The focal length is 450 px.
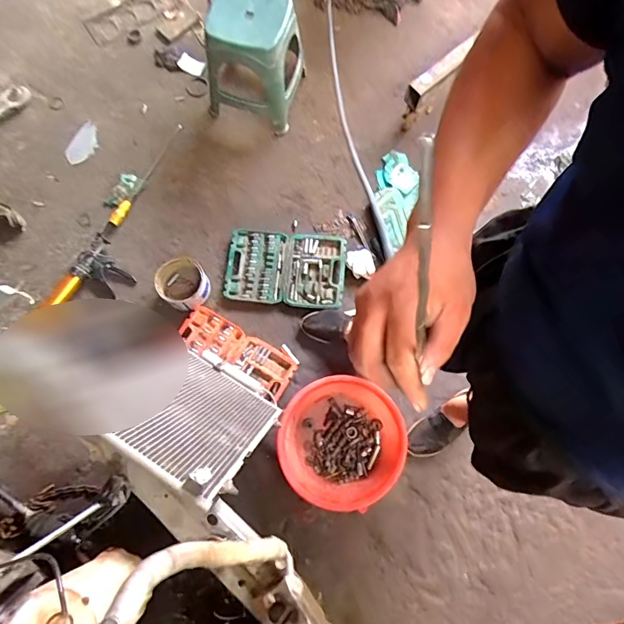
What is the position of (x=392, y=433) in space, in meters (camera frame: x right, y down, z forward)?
(0.246, 0.369, 1.356)

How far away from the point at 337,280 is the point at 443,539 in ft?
2.817

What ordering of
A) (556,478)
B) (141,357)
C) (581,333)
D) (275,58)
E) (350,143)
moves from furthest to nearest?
(141,357) > (275,58) > (350,143) > (556,478) > (581,333)

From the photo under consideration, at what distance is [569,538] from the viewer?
51.35 inches

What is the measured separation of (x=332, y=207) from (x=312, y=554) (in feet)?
3.690

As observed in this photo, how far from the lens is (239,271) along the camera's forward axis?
1496mm

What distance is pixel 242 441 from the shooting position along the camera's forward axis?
1.024 metres

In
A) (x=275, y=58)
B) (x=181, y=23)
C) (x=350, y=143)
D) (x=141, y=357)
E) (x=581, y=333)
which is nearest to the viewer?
(x=581, y=333)

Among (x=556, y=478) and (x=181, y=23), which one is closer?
(x=556, y=478)

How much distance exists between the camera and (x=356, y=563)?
1288 millimetres

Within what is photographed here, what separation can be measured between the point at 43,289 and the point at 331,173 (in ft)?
3.460

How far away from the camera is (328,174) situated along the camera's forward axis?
1.639 meters

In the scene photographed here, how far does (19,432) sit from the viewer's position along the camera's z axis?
1375 millimetres

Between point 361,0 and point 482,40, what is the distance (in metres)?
1.654

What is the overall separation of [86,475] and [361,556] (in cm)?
85.1

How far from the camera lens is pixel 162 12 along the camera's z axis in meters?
1.710

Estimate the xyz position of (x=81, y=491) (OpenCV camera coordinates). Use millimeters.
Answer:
(-689, 536, 1336)

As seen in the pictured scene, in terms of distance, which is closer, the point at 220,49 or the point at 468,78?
the point at 468,78

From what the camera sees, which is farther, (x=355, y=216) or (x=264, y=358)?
(x=355, y=216)

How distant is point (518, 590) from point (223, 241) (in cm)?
141.2

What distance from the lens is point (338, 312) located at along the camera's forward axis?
4.823 feet

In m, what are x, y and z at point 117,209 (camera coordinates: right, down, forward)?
(-0.655, -0.347, 1.507)

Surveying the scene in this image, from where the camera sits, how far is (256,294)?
4.907 feet
